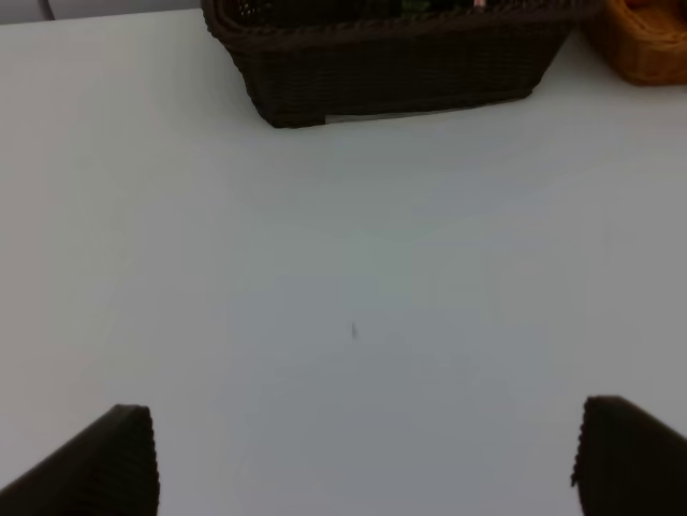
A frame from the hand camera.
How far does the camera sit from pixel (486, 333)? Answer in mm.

430

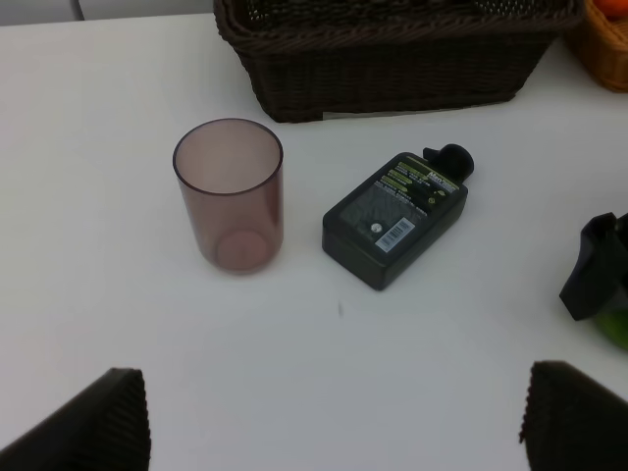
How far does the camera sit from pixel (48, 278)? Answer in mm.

428

